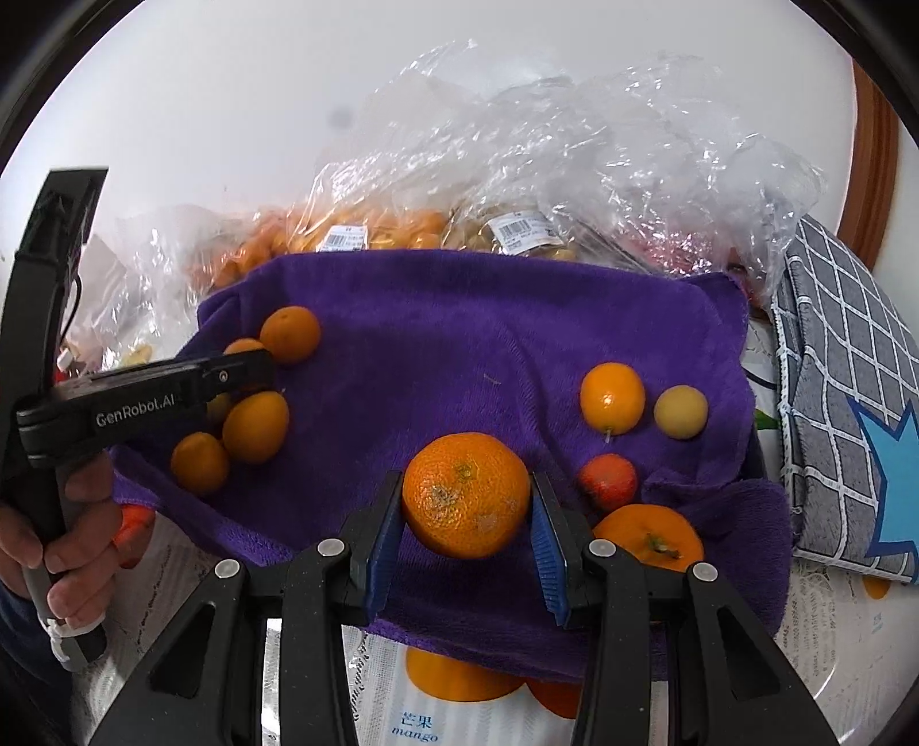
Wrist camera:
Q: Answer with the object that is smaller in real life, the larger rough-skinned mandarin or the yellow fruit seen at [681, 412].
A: The yellow fruit
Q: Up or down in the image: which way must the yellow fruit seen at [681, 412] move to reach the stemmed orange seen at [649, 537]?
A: Down
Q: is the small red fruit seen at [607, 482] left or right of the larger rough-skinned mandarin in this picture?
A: Right
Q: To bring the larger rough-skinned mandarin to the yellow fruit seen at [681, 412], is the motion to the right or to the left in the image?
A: Right
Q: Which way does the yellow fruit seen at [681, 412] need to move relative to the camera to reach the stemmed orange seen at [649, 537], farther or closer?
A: Closer
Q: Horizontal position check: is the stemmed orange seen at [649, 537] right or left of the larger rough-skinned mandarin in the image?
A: Right
